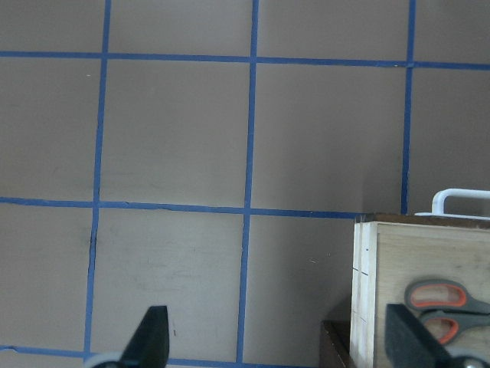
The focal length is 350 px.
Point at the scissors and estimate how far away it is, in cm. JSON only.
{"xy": [449, 310], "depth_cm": 41.3}
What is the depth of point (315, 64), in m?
0.56
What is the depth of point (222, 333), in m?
0.55
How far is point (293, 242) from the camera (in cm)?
54.8
